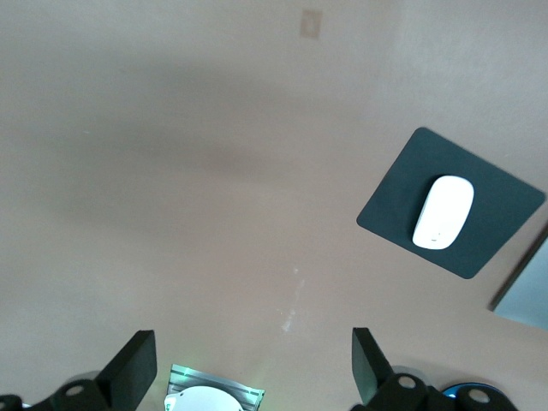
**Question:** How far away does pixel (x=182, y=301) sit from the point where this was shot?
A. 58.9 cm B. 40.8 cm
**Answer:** A.

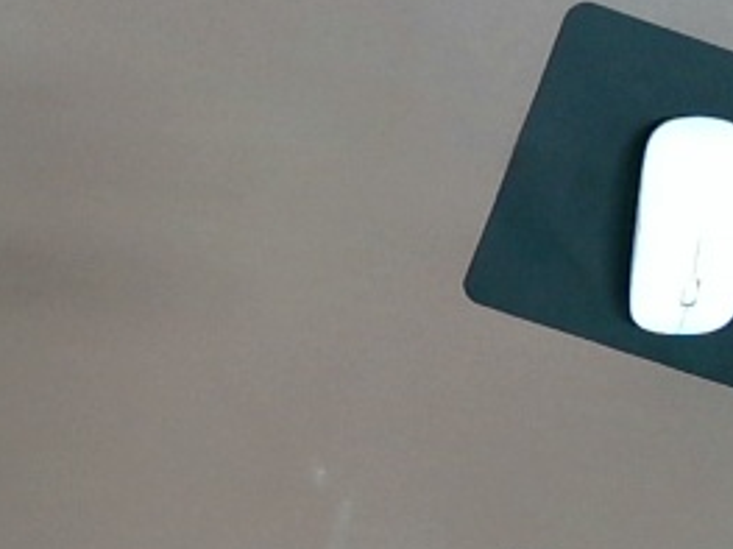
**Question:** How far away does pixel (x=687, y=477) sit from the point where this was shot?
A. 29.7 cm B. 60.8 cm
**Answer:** B.

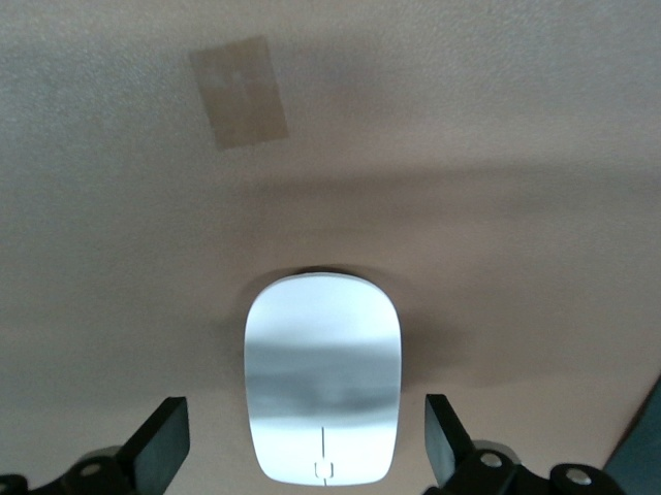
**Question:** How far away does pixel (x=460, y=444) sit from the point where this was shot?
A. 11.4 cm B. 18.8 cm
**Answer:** A.

